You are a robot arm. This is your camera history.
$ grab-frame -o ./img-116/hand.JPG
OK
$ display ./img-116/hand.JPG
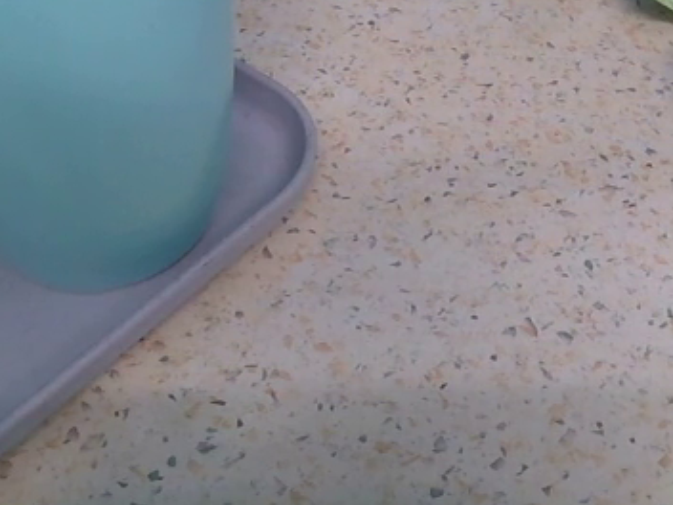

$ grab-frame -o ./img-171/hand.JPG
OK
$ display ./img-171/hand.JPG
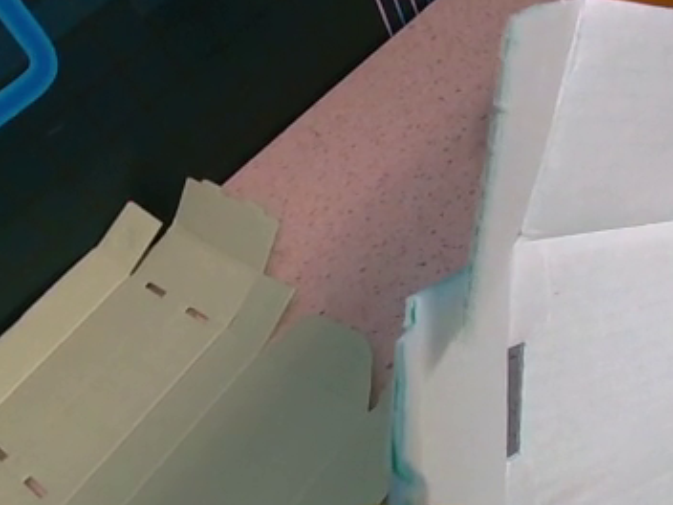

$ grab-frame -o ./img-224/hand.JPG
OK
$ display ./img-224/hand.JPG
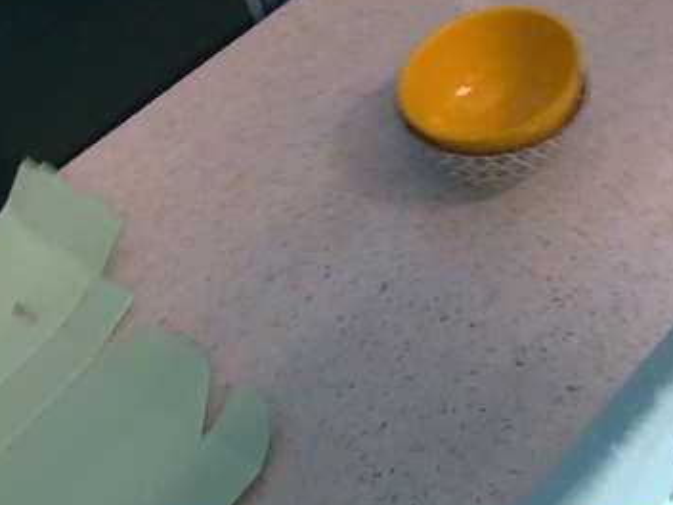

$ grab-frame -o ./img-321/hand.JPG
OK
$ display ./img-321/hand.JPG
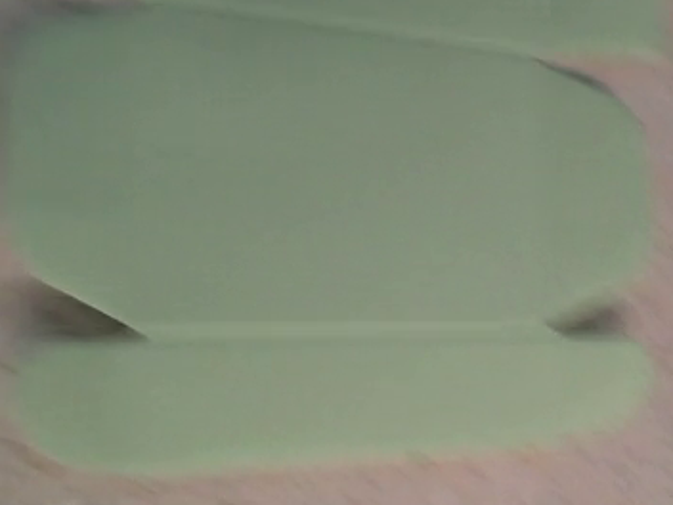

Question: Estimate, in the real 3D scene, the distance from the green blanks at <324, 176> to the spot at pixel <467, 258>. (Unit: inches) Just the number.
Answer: 2

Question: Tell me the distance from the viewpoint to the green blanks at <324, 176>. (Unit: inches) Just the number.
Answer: 10

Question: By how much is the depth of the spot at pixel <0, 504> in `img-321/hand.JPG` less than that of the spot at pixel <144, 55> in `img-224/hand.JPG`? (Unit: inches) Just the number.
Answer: 16

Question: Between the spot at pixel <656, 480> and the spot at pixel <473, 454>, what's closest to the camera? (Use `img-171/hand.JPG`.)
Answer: spot at pixel <473, 454>

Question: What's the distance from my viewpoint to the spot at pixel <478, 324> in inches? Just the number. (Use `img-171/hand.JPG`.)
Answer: 4

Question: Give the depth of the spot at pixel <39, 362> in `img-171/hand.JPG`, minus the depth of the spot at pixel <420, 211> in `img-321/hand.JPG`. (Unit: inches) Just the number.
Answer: 11

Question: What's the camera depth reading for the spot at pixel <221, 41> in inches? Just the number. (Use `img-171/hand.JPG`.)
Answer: 23

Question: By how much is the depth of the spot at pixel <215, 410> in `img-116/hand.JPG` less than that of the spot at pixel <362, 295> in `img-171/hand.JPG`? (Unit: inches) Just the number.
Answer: 12

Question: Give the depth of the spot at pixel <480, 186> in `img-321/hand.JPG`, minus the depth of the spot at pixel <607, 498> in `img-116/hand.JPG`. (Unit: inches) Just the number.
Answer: 4

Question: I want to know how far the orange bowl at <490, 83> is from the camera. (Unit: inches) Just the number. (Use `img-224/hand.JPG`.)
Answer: 19

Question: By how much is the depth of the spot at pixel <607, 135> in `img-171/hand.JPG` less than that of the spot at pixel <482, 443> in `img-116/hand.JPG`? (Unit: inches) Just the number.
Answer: 2

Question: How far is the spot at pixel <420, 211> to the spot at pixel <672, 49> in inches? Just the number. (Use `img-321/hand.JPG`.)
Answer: 5

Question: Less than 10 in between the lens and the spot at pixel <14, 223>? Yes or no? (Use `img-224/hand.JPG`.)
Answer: No.

